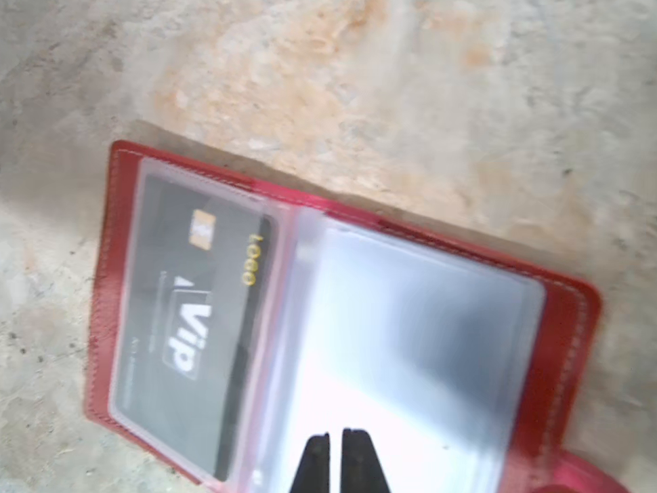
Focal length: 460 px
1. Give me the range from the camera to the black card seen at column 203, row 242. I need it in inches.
6.3 inches
